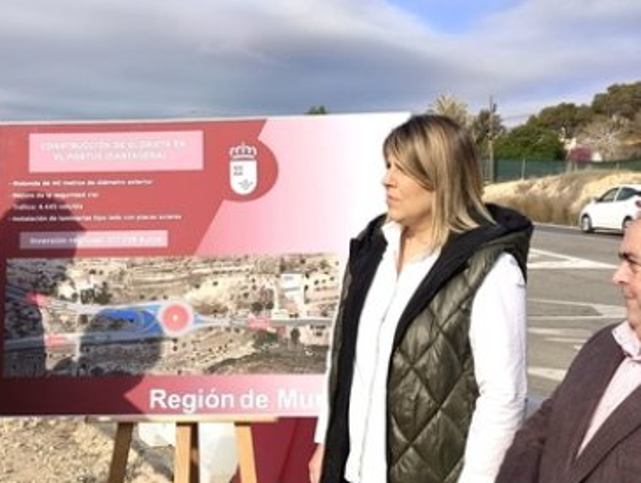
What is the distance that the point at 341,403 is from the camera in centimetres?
241

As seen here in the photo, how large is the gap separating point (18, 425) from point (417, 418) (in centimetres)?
496

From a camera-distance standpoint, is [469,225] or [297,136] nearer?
[469,225]

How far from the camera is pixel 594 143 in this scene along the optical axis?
205ft

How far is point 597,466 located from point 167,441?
4513 mm

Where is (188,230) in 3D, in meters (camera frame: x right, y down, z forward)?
(-0.47, -0.04, 2.93)

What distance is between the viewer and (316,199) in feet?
9.65

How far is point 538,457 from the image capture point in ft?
6.77

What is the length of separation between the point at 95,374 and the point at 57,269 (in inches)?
15.8

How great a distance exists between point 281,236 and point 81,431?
154 inches

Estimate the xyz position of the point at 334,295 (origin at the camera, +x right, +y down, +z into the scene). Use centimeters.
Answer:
(5, 20, 298)

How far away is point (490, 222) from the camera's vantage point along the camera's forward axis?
2264 millimetres

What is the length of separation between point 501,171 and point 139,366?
4872cm

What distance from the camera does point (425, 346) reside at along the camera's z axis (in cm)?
219

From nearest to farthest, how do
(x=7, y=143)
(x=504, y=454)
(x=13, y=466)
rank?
1. (x=504, y=454)
2. (x=7, y=143)
3. (x=13, y=466)

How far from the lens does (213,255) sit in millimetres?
2938

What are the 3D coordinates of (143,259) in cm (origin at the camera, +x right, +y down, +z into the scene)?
(-63, 6, 291)

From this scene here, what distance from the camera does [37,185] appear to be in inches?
112

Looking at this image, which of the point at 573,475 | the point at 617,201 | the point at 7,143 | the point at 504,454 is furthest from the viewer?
the point at 617,201

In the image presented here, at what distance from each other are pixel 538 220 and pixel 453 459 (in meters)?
33.4

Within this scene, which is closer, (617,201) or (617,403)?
(617,403)

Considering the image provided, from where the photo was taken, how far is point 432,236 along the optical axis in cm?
230

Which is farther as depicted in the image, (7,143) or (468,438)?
(7,143)
